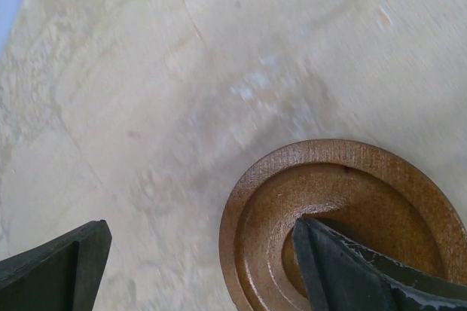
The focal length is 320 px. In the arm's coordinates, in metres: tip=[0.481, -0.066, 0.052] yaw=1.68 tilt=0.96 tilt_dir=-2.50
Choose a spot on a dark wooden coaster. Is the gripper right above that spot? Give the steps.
Dark wooden coaster: at (378, 191)
Spot straight below the gripper: (230, 219)
Error right in the image ≈ 0.068 m
Error up in the image ≈ 0.019 m
Image right, in the arm's axes = (cos(yaw), sin(yaw)) = (cos(1.68), sin(1.68)) = (-0.109, 0.994)
Image up, in the arm's axes = (-sin(yaw), cos(yaw)) = (-0.994, -0.109)
Move = error right × image right + error up × image up = 0.068 × (-0.109, 0.994) + 0.019 × (-0.994, -0.109) = (-0.026, 0.066) m
Goal = tip + move = (0.481, -0.066) + (-0.026, 0.066) = (0.455, 0.000) m
Distance to move = √((-0.026)² + 0.066²) = 0.071 m
Lined up (within 0.02 m)? 0.071 ≥ 0.02, so no
